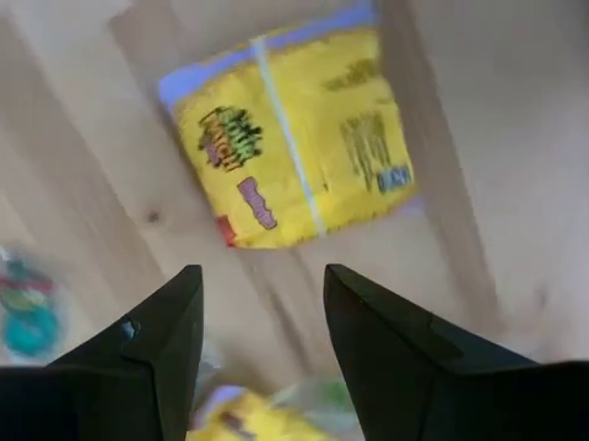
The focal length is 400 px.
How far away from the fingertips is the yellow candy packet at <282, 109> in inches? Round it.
approximately 3in
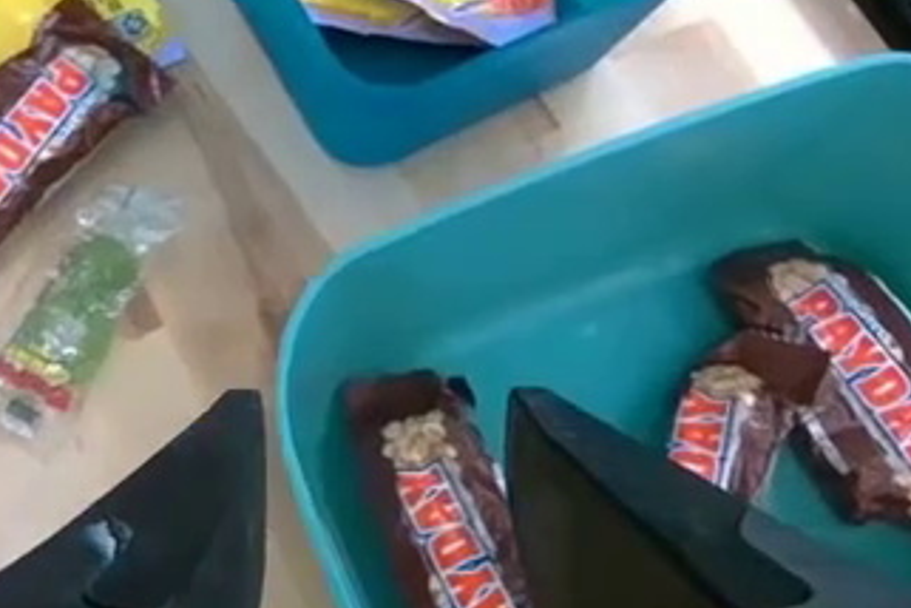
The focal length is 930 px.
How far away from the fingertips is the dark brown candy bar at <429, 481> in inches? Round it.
approximately 5in
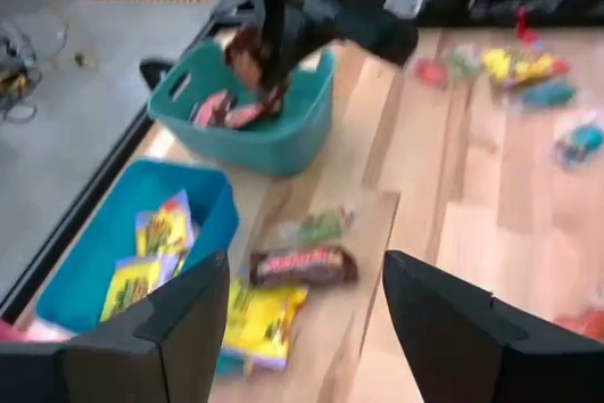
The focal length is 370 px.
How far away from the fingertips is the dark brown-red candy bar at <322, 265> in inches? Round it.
approximately 9in
